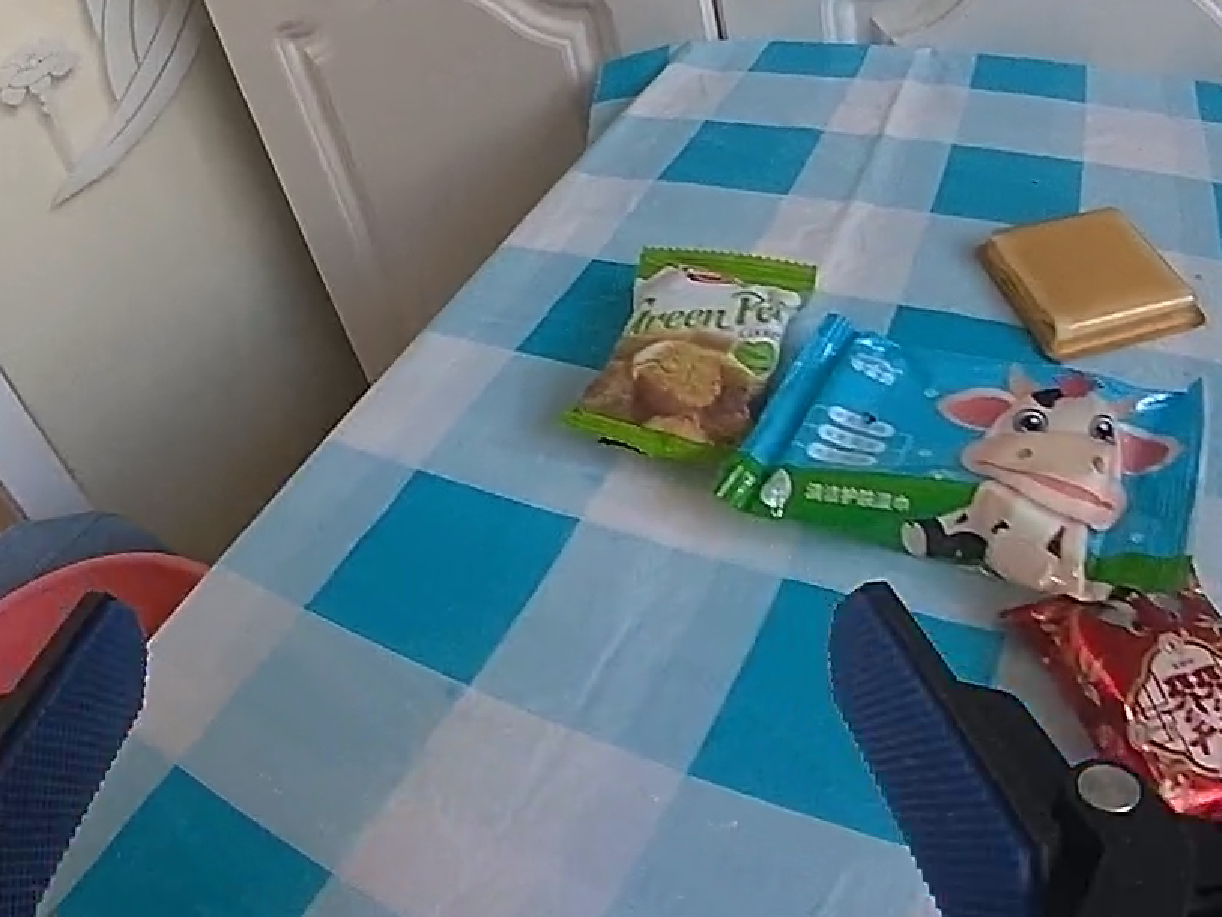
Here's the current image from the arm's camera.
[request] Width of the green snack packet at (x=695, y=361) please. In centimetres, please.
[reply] 4.4 cm
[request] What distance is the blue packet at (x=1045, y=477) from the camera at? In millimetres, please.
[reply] 180 mm
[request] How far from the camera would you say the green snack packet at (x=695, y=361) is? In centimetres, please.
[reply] 24.8 cm
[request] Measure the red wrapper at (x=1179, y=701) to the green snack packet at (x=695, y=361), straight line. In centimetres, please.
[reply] 15.3 cm
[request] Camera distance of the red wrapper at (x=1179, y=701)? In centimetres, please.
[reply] 13.4 cm
